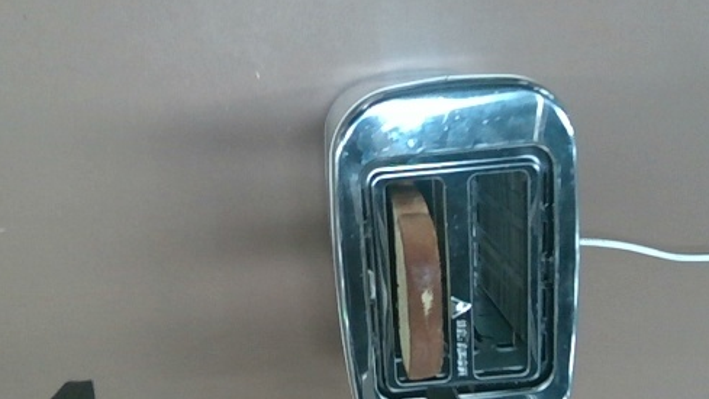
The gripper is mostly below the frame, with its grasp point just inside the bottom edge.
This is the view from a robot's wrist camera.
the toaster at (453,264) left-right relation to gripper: Right.
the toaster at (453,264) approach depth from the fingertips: 19.3cm.
